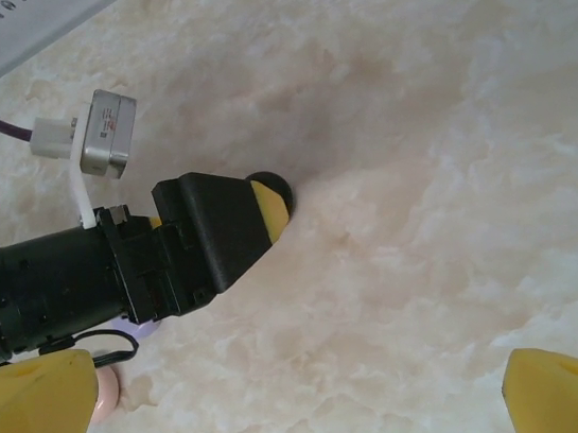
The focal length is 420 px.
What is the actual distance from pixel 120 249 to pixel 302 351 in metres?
0.157

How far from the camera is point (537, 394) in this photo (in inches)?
3.20

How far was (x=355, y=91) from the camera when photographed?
12.25 inches

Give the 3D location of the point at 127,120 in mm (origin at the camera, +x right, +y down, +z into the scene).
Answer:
(-86, -51, 224)

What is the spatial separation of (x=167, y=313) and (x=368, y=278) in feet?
0.458

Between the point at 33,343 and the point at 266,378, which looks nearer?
the point at 33,343

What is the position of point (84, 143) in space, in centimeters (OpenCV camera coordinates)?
(-10.5, -3.7, 21.4)

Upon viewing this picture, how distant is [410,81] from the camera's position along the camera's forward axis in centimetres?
29.2

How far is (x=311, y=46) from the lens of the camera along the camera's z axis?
339mm

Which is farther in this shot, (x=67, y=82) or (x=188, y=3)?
(x=67, y=82)

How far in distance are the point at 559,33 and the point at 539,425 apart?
260 millimetres

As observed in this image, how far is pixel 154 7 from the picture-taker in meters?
0.445

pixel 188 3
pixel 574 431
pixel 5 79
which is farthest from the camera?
pixel 5 79

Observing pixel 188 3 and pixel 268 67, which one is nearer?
pixel 268 67

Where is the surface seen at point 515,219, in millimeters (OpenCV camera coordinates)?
(135, 2, 244)

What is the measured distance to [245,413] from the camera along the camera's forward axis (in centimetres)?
30.2

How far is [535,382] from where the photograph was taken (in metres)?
0.082

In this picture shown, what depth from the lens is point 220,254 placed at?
0.202 metres

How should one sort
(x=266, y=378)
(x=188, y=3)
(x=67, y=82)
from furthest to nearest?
(x=67, y=82)
(x=188, y=3)
(x=266, y=378)

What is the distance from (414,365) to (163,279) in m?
0.161

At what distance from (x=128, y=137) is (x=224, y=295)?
0.154m

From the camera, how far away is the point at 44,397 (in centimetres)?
7.8

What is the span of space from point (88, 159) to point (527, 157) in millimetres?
250
